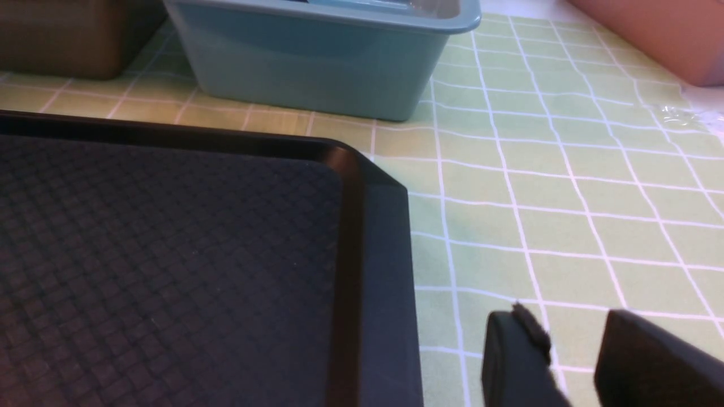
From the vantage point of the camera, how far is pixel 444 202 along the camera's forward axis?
332 millimetres

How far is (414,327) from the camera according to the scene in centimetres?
22.1

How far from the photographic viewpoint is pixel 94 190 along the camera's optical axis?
0.306 m

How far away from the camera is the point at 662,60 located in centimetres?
50.3

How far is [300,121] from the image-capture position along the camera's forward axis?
0.384 metres

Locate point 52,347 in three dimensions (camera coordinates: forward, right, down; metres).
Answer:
(0.229, -0.142, 0.060)

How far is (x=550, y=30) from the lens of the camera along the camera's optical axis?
551 mm

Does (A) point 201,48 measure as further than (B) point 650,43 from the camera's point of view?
No

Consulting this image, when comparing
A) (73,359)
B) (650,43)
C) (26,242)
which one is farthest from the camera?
(650,43)

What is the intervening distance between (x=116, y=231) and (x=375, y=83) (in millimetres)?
194

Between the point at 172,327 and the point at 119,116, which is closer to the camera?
the point at 172,327

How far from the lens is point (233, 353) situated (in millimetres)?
234

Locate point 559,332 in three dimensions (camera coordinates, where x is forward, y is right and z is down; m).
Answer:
(0.264, 0.096, 0.061)

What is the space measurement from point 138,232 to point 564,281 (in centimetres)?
23.9

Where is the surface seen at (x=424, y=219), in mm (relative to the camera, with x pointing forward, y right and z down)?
(319, 33, 4)

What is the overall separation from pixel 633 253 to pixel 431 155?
14.4 centimetres

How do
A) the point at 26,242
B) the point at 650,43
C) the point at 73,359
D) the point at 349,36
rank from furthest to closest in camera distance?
the point at 650,43
the point at 349,36
the point at 26,242
the point at 73,359

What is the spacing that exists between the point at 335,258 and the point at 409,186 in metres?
0.085

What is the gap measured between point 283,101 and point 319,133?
0.042m

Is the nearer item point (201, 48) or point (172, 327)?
point (172, 327)

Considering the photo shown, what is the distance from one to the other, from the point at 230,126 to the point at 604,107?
12.13 inches

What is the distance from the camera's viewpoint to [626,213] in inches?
13.26

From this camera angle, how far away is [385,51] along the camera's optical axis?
340 mm
